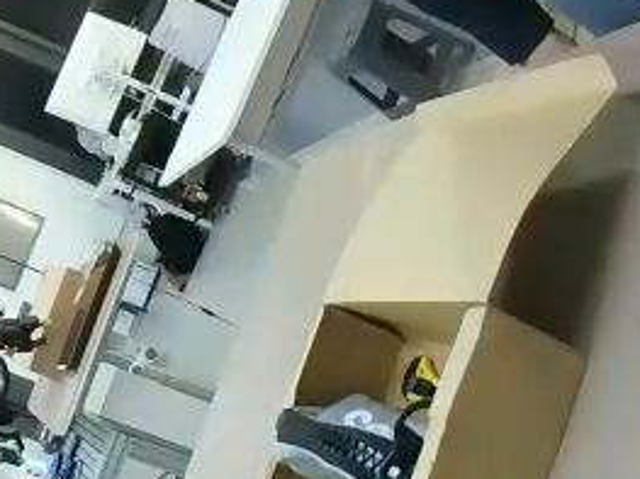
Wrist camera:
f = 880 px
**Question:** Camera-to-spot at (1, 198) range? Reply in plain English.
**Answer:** Estimated at 5.86 m.

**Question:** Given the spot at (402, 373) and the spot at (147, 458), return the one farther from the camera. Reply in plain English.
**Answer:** That's the spot at (147, 458).

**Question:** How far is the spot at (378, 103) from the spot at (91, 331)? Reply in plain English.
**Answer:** Roughly 1.27 m.

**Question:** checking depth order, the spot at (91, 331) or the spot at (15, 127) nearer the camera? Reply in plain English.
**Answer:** That would be the spot at (91, 331).

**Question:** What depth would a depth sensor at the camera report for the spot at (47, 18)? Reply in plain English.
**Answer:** That's 6.17 m.

